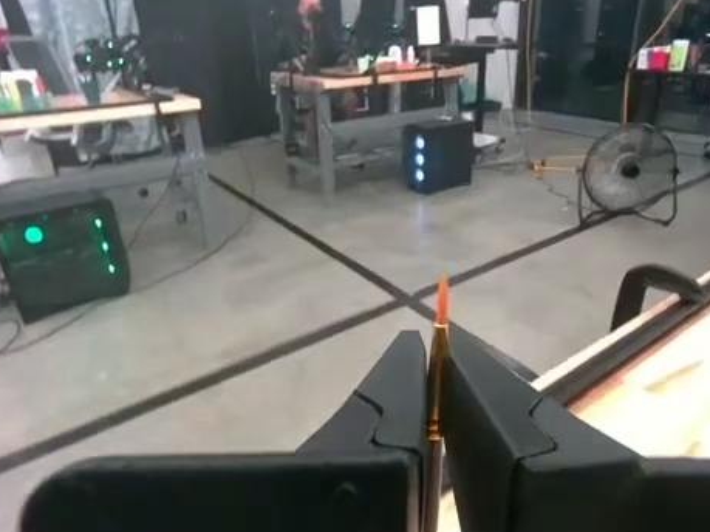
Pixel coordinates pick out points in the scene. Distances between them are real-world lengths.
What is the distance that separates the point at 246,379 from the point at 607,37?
4229 mm

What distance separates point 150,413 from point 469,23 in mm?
3524

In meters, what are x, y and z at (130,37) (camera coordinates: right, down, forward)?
(-1.228, -1.260, 2.866)

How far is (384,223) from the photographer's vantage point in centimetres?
320.3

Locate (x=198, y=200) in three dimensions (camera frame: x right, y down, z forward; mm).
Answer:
(-880, -375, 2939)

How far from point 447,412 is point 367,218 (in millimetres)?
3231

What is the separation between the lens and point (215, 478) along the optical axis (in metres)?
0.035

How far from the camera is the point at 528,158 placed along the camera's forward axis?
411.8 centimetres

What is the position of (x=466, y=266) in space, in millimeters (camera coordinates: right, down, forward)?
(591, 4, 2600)

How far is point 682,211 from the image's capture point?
3.053m

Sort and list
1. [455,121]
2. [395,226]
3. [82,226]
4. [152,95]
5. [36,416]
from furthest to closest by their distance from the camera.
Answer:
[455,121] → [395,226] → [152,95] → [82,226] → [36,416]

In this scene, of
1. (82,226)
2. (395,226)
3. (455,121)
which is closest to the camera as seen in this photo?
(82,226)

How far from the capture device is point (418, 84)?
3624mm

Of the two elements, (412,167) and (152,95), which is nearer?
(152,95)

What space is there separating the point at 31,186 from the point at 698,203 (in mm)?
3830

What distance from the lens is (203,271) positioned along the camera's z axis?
8.995 ft

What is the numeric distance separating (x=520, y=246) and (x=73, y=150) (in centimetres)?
267.3

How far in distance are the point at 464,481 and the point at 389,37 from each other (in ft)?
12.387

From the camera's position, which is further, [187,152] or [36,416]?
[187,152]

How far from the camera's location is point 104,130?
311.1 centimetres

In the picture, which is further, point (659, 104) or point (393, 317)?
point (659, 104)

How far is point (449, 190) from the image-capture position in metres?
3.705

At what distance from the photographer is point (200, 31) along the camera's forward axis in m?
4.270
